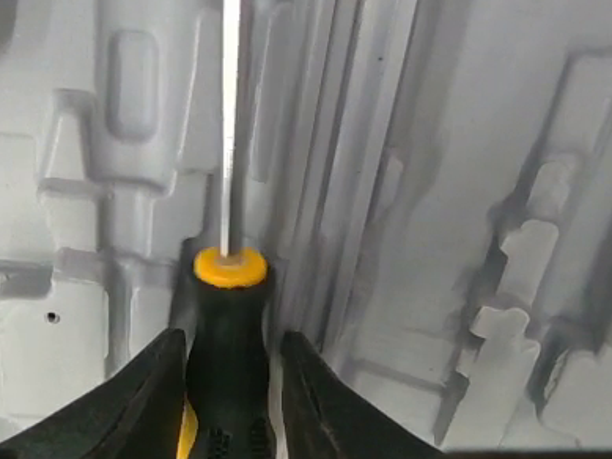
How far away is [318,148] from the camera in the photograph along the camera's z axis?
0.418 feet

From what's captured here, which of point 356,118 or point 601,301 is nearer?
point 356,118

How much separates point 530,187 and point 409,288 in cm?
3.5

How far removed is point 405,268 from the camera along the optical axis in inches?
5.80

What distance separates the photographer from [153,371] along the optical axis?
0.366 ft

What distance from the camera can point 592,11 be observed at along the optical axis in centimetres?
12.4

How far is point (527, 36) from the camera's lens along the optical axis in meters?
0.126

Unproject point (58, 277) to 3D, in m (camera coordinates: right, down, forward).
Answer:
(-0.057, 0.011, 0.137)

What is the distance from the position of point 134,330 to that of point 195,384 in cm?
2.3

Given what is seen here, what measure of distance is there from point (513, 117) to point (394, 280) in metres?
0.045

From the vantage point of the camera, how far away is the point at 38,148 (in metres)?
0.133

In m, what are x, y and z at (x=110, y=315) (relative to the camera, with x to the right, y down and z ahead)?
(-0.047, 0.021, 0.143)

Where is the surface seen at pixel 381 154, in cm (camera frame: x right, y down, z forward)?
(1.5, -1.5, 12.4)

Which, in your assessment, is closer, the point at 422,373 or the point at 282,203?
the point at 282,203

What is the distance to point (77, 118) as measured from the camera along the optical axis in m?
0.129

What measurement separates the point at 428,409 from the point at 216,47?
0.106 m

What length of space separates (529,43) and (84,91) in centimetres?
9.2

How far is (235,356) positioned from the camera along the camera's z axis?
5.17 inches

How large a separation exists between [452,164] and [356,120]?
0.027 metres

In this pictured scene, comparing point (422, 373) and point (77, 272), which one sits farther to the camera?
point (422, 373)

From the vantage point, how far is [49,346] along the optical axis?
14.5cm
